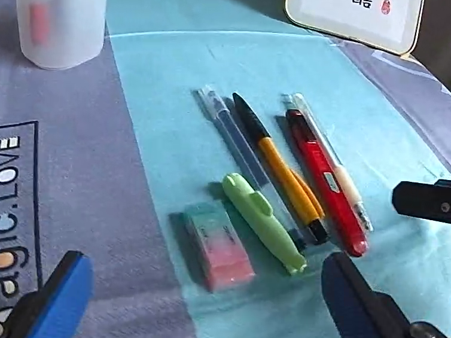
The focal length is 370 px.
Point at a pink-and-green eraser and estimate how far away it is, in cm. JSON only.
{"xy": [219, 245], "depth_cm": 17.1}
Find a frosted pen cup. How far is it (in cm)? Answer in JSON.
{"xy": [64, 7], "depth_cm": 23.1}
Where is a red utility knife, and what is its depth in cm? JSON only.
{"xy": [323, 182], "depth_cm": 22.5}
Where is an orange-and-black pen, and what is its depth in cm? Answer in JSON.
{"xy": [282, 167], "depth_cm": 22.4}
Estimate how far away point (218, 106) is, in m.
0.261
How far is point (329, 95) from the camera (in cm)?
31.5
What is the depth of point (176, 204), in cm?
19.7
